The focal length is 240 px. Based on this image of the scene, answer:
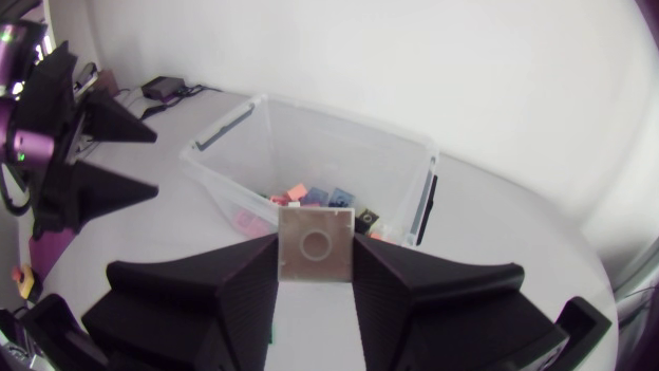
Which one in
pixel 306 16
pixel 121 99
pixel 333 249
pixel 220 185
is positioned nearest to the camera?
pixel 333 249

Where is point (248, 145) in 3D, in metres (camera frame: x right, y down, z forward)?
(-0.130, -0.064, 0.369)

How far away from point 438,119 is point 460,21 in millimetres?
237

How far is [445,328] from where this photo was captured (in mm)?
38

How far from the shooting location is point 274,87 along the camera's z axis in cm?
66.6

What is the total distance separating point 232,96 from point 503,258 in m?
0.879

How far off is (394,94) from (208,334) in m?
0.568

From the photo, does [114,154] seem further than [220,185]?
Yes

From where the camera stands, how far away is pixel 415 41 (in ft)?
1.346

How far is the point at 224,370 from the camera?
0.129 feet

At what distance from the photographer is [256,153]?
1.279ft

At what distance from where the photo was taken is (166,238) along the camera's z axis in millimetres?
362

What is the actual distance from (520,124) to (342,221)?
1.761 ft

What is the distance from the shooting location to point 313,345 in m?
0.269

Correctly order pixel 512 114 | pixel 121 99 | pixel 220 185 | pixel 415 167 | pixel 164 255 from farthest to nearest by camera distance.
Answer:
1. pixel 121 99
2. pixel 512 114
3. pixel 164 255
4. pixel 415 167
5. pixel 220 185

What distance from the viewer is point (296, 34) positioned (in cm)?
51.5

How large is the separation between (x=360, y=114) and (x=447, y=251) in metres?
0.395

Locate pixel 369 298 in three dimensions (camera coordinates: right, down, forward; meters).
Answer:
(0.014, 0.039, 0.076)

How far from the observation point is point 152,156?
517mm

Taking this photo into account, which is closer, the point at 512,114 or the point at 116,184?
the point at 116,184

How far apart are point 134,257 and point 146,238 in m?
0.047

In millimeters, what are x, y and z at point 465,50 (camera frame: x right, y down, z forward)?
(277, -266, 370)

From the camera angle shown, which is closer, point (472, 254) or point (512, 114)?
point (472, 254)
